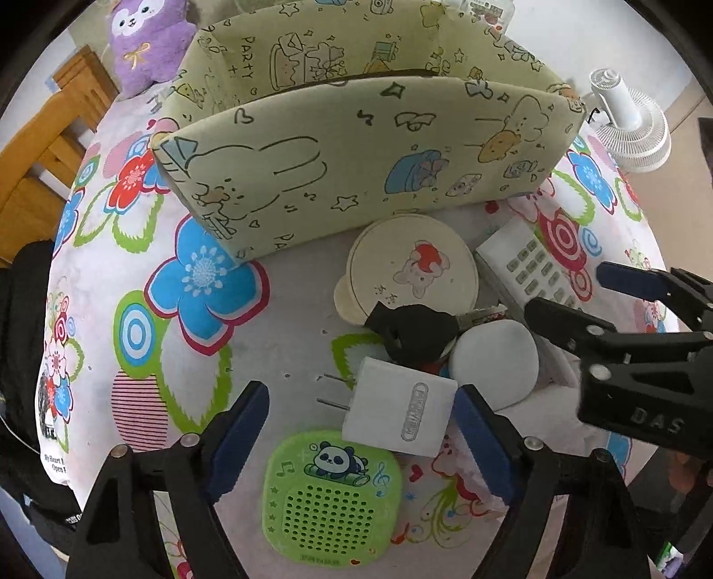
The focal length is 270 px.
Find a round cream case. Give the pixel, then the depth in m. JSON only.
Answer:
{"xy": [410, 267], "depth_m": 0.142}

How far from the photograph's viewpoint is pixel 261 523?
0.117m

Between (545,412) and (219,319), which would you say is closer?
(545,412)

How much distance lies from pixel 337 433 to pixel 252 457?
0.051 m

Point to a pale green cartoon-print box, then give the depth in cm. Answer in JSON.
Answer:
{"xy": [356, 147], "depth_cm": 8.3}

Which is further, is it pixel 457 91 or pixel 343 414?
pixel 343 414

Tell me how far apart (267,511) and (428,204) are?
19.2 centimetres

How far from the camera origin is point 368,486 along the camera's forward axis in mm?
119

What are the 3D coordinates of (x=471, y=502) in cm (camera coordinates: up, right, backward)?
(-11.6, 6.8, -12.5)

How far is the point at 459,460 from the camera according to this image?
0.131 m

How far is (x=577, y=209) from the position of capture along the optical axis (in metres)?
0.174

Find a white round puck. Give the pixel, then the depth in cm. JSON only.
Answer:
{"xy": [494, 360], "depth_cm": 12.8}

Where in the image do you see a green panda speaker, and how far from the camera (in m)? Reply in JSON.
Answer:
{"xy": [331, 495], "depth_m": 0.117}

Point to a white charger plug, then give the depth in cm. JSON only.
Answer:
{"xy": [401, 412], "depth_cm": 11.3}

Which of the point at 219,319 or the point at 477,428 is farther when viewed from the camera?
the point at 219,319

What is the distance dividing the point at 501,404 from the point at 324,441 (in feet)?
0.307

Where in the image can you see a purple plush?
[147,40]

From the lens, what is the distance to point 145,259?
0.474 feet

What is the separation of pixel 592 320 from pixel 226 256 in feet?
0.624

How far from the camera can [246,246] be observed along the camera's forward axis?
12.6cm

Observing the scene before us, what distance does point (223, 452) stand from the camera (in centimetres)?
6.4

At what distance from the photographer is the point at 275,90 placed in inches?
6.11

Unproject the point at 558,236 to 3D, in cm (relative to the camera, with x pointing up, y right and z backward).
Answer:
(5.8, 15.6, -16.6)
